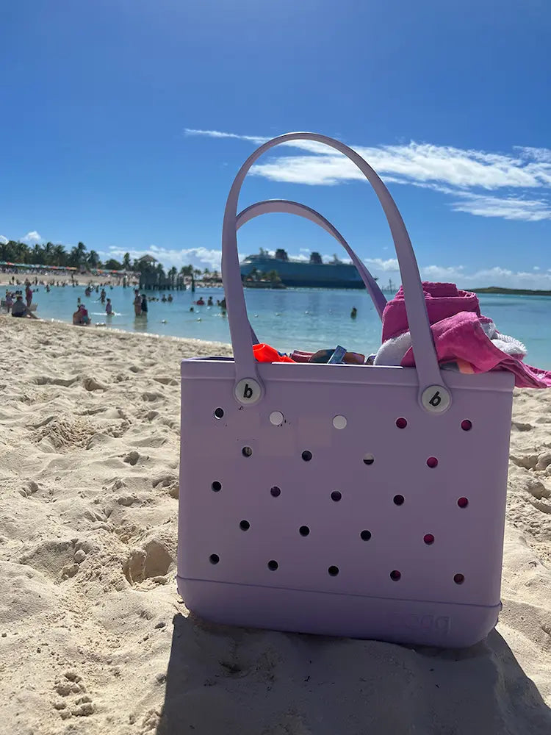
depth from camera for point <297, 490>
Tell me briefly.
829 millimeters.
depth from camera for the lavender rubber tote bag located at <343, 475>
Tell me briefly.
820 millimeters.
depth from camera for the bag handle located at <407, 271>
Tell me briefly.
792 millimeters.
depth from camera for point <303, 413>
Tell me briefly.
815 millimeters.
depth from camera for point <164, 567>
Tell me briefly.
1054 millimeters.
